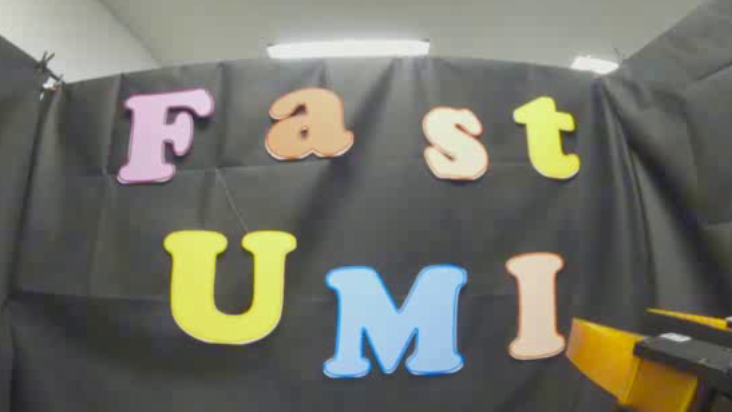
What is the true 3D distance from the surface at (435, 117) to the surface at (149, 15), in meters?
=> 2.5
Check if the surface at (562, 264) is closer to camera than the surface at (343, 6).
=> Yep
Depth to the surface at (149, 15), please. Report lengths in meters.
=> 2.6
